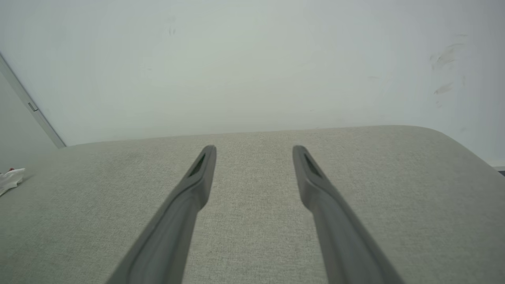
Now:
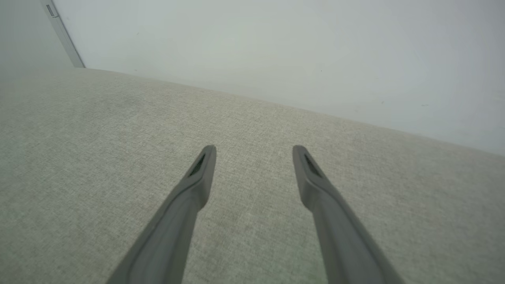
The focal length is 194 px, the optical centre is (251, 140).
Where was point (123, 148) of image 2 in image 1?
[144, 178]
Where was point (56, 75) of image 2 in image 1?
[62, 154]
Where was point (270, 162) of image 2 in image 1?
[221, 162]
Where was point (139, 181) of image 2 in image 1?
[160, 187]
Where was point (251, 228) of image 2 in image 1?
[216, 187]
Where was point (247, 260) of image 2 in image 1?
[217, 196]
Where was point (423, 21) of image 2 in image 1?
[290, 69]
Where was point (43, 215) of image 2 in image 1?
[119, 213]
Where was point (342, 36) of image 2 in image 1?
[251, 85]
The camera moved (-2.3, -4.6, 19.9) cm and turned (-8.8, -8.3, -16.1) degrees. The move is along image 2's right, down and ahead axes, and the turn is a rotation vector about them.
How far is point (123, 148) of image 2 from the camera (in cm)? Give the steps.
Match in image 1: (144, 178)
Lens distortion: small
Corrected for the turn = (144, 178) rotated by (8.8, 8.3, 16.1) degrees = (177, 122)
Parallax in x = 177 - 123 = 54 px
Pixels from centre = 177 - 251 = -74 px
Depth = (focal length * move right - pixels from centre * move ahead) / parallax = (194 * (-2.3) - (-74) * 19.9) / 54 = (-446.2 - (-1472.6)) / 54 = 1026.4 / 54 = 19.0 cm
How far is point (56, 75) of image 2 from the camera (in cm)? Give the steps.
Match in image 1: (62, 154)
Lens distortion: too large to triangulate
Estimated depth ~ 38.9 cm
